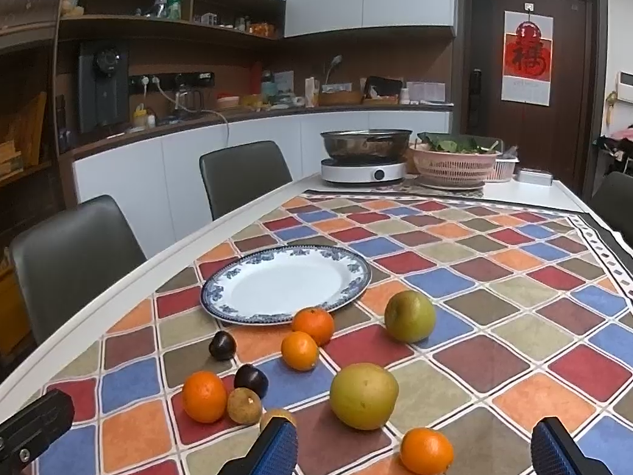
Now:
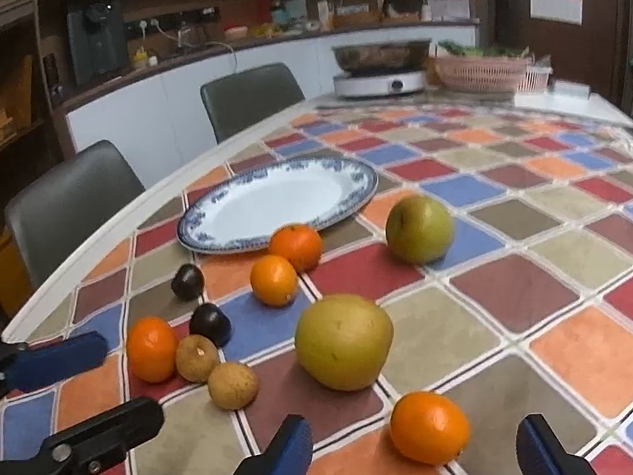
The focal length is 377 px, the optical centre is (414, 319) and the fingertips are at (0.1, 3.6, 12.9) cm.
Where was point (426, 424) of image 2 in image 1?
[426, 448]
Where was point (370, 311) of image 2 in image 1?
[385, 374]
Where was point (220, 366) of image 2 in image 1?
[270, 411]
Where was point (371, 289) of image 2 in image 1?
[376, 361]
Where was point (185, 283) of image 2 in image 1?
[221, 347]
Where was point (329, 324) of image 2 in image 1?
[358, 382]
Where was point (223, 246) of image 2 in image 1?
[248, 319]
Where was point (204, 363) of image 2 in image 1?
[254, 409]
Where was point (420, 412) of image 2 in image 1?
[422, 440]
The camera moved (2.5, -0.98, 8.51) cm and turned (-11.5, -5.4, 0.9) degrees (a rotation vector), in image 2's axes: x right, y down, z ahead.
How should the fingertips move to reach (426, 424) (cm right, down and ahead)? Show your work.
Match in image 1: (426, 448)
Lens distortion: small
Corrected for the turn = (426, 448) rotated by (11.5, 5.4, -0.9) degrees = (462, 368)
Disparity in y = 368 - 424 = -56 px
Pixels from centre = 368 - 319 = 49 px
Depth = (focal length × move down - pixels from centre × move ahead) / disparity = (377 × (-0.98) - 49 × 8.51) / (-56) = (-369.46 - 416.99) / (-56) = -786.45 / (-56) = 14.0 cm
Right of the camera = (x - centre x) × depth / focal length = (426 - 414) × 14.0 / 377 = 0.4 cm
Down from the camera = (y - centre y) × depth / focal length = (424 - 319) × 14.0 / 377 = 3.9 cm
From the fingertips = (right, down, depth) - fingertips = (0.4, 3.9, 14.0) - (0.1, 3.6, 12.9) = (0.3, 0.3, 1.1) cm
Between the fingers? maybe
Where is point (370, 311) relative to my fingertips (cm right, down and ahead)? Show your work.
Match in image 1: (385, 374)
Lens distortion: small
Corrected for the turn = (385, 374) rotated by (11.5, 5.4, -0.9) degrees = (421, 298)
Disparity in x = 421 - 370 = 51 px
Pixels from centre = 421 - 414 = 7 px
Depth = (focal length × move right - pixels from centre × move ahead) / disparity = (377 × 2.5 - 7 × 8.51) / 51 = (942.5 - 59.57) / 51 = 882.93 / 51 = 17.3 cm
Right of the camera = (x - centre x) × depth / focal length = (370 - 414) × 17.3 / 377 = -2.0 cm
Down from the camera = (y - centre y) × depth / focal length = (311 - 319) × 17.3 / 377 = -0.4 cm
From the fingertips = (right, down, depth) - fingertips = (-2.0, -0.4, 17.3) - (0.1, 3.6, 12.9) = (-2.1, -4.0, 4.4) cm
Between the fingers? no
